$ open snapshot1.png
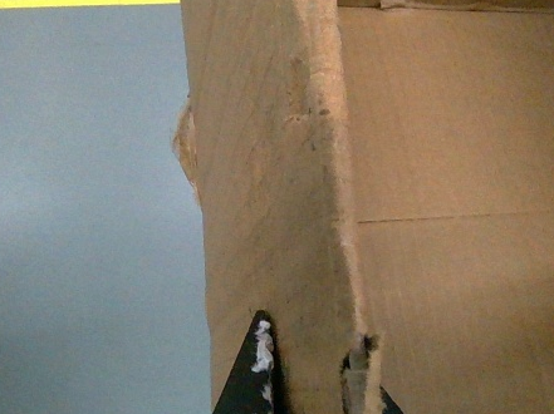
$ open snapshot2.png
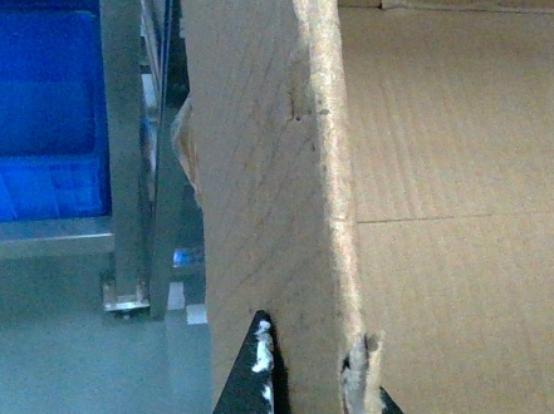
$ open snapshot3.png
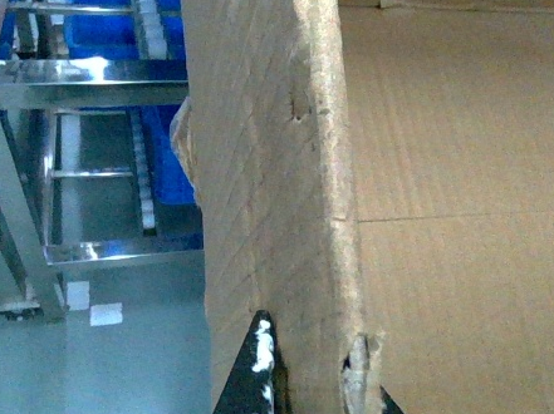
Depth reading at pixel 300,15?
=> 78 mm
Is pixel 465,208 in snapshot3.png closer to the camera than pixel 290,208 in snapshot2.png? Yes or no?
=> no
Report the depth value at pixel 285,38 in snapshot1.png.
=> 85 mm
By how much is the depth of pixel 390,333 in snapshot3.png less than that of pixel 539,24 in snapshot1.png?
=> 112 mm
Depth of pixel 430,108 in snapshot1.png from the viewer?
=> 326 mm
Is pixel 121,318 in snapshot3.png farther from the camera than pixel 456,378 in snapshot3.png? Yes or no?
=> yes
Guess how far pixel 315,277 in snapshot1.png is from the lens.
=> 72 mm
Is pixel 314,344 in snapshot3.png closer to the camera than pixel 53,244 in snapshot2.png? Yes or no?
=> yes
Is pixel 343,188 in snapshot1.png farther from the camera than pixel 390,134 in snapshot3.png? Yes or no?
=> no
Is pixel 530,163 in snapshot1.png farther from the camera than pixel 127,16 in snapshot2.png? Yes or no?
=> no
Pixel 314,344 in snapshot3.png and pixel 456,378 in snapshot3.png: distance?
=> 216 mm
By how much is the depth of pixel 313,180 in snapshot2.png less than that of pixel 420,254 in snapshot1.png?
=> 216 mm
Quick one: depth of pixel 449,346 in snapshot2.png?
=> 271 mm
